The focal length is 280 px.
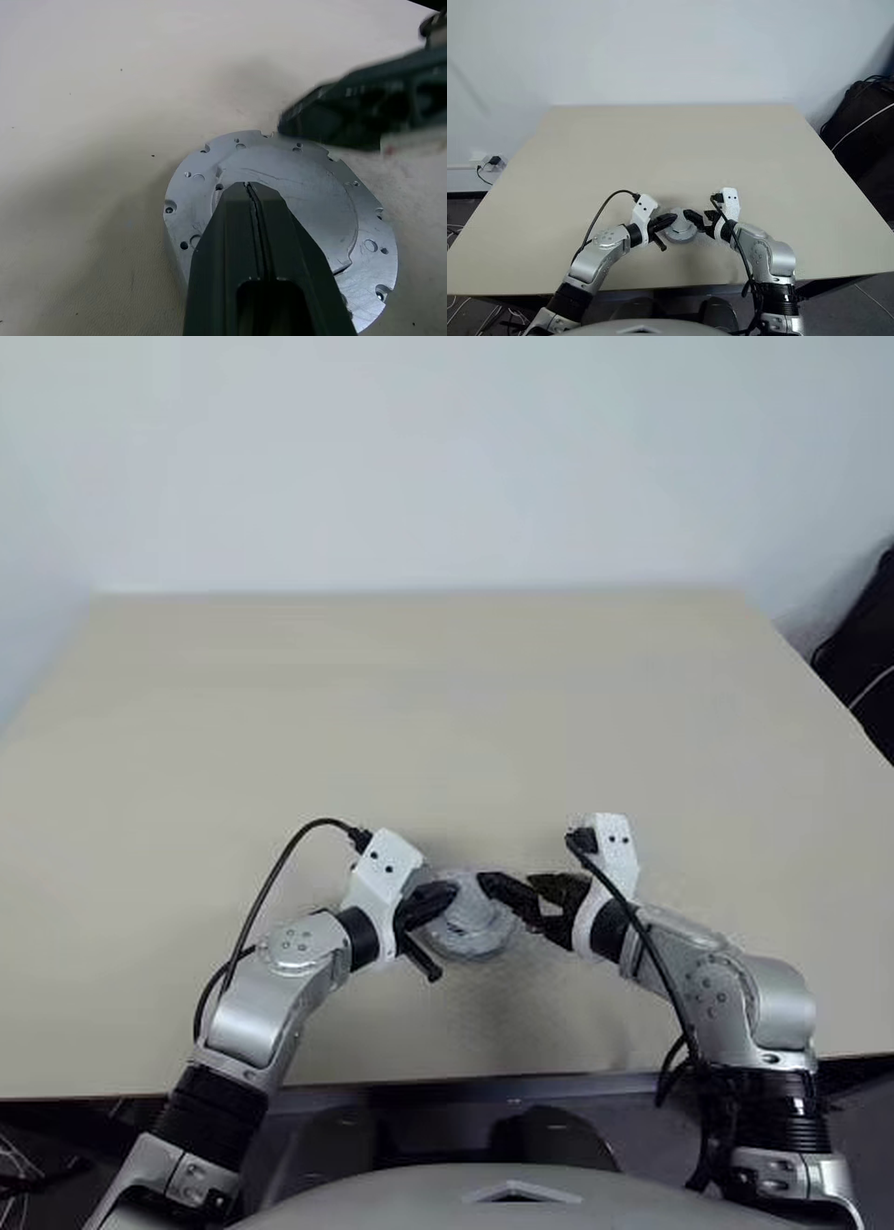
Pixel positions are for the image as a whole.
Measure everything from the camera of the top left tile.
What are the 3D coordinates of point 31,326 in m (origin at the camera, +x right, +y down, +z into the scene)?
(-0.070, 0.058, 0.102)

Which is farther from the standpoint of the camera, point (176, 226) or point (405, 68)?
point (176, 226)

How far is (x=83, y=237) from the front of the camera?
4.90 inches

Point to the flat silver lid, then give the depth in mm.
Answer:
[308,201], 121 mm

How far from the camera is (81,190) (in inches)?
5.44

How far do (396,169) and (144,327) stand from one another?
0.17m

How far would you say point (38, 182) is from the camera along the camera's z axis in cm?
13.6

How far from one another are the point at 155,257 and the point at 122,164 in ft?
0.18

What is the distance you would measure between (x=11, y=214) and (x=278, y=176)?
4.76 inches

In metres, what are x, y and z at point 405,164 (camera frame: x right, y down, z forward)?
(0.122, -0.002, 0.189)

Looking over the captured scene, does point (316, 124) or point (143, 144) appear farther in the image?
point (143, 144)

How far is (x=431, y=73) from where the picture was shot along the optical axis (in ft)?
0.27

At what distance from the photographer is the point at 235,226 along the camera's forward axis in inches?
2.62

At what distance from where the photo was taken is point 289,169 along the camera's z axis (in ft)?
0.42

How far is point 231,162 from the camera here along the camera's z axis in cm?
13.0

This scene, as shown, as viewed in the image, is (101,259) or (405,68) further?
(101,259)

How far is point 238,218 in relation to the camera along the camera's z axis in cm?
6.9

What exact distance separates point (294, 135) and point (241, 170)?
34mm
